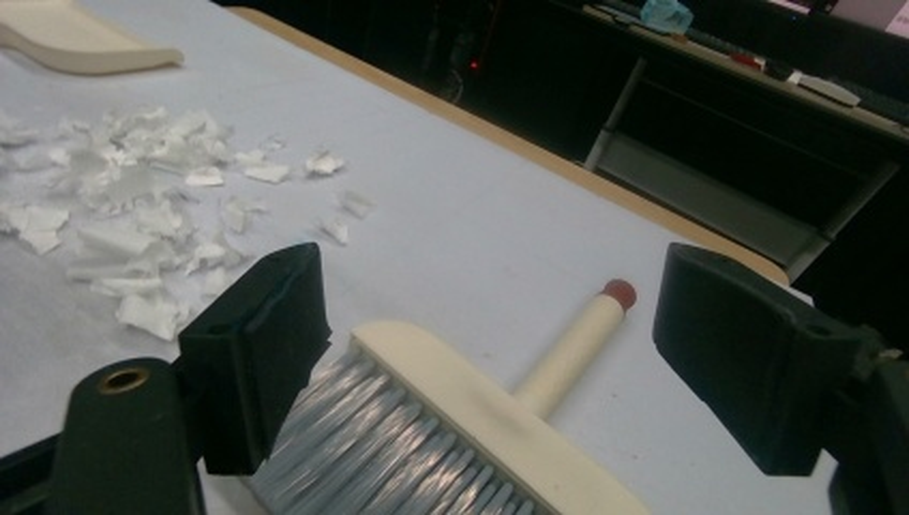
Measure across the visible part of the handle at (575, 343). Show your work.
Real size ~ 2.0 cm
Edges: (565, 335), (593, 358)
Size in pixels = sqrt((593 - 565)**2 + (358 - 335)**2) = 36 px
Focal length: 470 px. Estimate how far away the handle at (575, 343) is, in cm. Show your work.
Depth = focal length * real size / size in pixels = 470 * 2.0 / 36 = 26.1 cm
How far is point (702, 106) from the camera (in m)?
1.454
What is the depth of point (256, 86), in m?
0.436
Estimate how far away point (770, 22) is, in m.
1.271
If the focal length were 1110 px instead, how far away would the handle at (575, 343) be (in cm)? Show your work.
Depth = focal length * real size / size in pixels = 1110 * 2.0 / 36 = 61.7 cm
